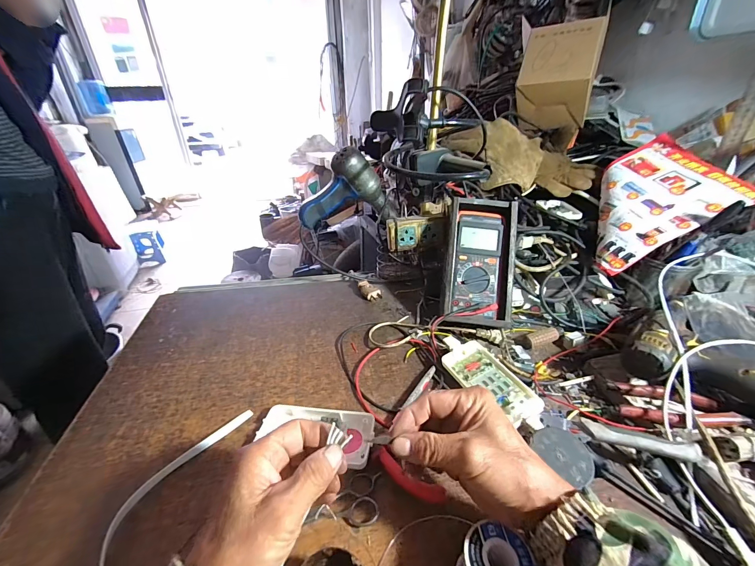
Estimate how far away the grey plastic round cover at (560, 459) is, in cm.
32.6
